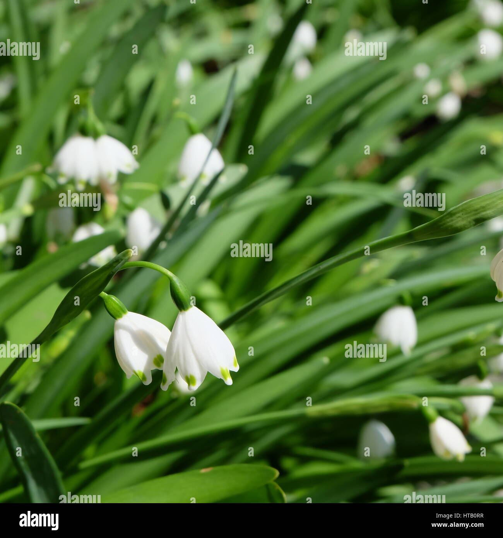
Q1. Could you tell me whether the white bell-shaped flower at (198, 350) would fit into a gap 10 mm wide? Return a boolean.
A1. False

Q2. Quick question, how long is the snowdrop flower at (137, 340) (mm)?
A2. 26

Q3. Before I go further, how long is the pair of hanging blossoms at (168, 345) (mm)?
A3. 40

